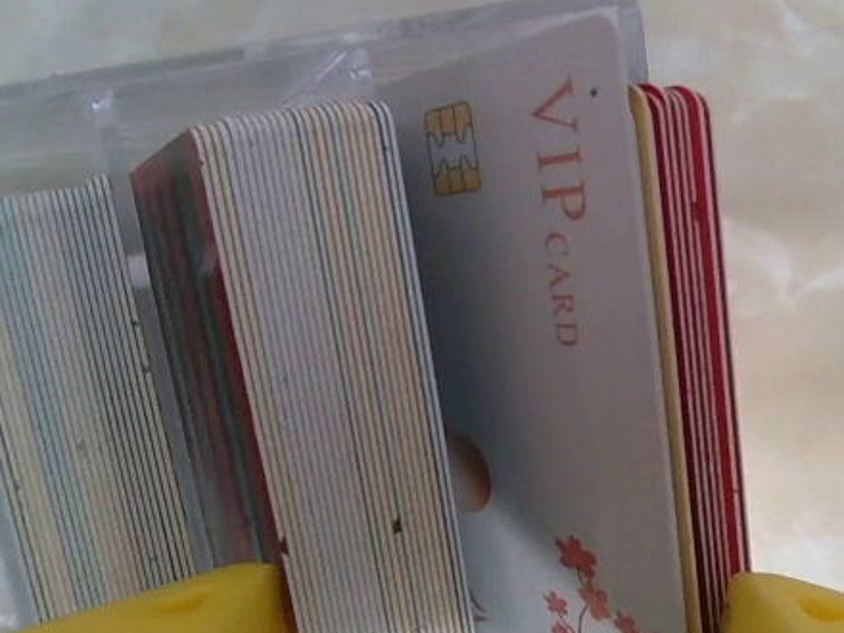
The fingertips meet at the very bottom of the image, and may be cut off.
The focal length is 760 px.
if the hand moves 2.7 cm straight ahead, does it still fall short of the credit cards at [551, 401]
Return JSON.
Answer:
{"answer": false}
